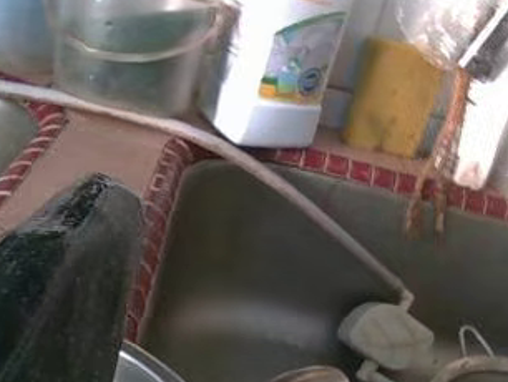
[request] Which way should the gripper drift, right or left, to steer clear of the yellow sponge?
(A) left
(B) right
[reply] A
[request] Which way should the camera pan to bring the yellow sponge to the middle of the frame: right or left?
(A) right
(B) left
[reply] A
